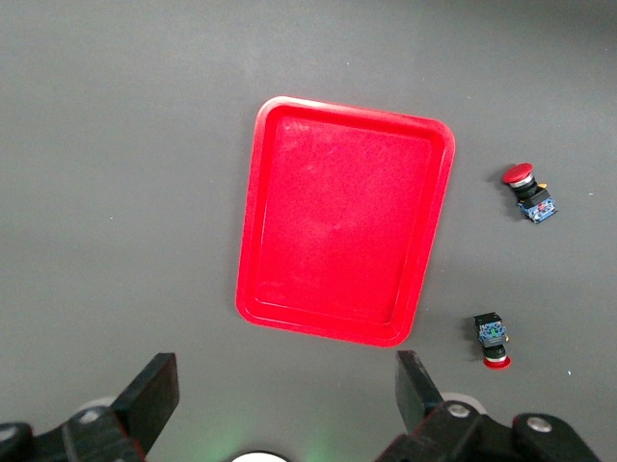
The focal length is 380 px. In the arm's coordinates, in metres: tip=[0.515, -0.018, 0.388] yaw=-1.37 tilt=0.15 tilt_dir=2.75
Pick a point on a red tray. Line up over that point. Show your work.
Red tray: at (342, 220)
Where the gripper would land: (326, 221)
Gap right in the picture ≈ 0.025 m
Gap up in the picture ≈ 0.000 m
Picture right, in the arm's axes = (cos(yaw), sin(yaw)) = (cos(-1.37), sin(-1.37)) = (0.199, -0.980)
Picture up, in the arm's axes = (-sin(yaw), cos(yaw)) = (0.980, 0.199)
Move = gap right × picture right + gap up × picture up = 0.025 × (0.199, -0.980) + 0.000 × (0.980, 0.199) = (0.005, -0.025) m
New position = tip + move = (0.515, -0.018) + (0.005, -0.025) = (0.520, -0.043) m
Distance to move = √(0.005² + (-0.025)²) = 0.025 m
Lined up already (within 0.02 m)? 0.025 ≥ 0.02, so no
